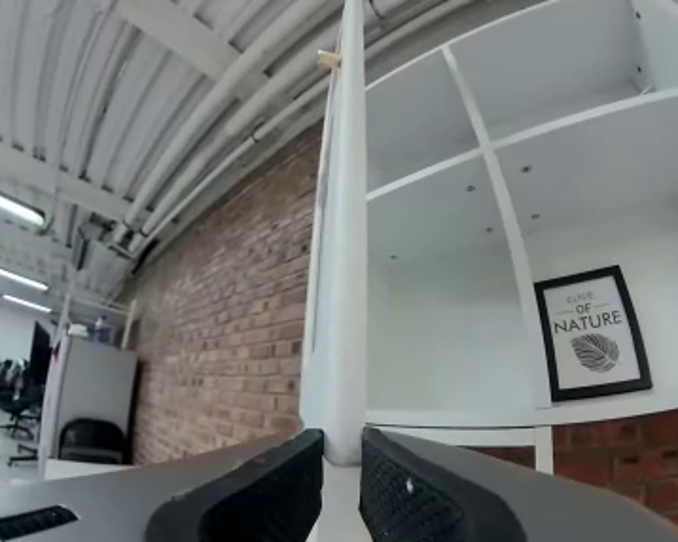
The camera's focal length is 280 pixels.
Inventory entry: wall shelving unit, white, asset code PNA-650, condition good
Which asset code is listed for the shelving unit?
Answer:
PNA-650
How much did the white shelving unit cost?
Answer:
The photo can't tell me what the shelving unit cost.
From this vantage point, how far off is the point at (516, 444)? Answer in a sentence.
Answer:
The camera's distance to the point at (516, 444) comes out to 206mm.
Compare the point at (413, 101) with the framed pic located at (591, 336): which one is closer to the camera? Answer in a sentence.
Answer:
From the camera's viewpoint, the closer of the point at (413, 101) and the framed pic located at (591, 336) is the framed pic located at (591, 336).
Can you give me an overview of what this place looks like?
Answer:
It is an indoor space with a brick wall and a white ceiling crossed by pipes and lit by long lights. A tall white shelving unit stands on the right, and dark chairs and a cabinet can be seen off to the left. A pair of black gripper fingers pokes in from the bottom.
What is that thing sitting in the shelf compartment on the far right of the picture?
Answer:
It is a black-framed print with lettering and a drawing of a leaf.
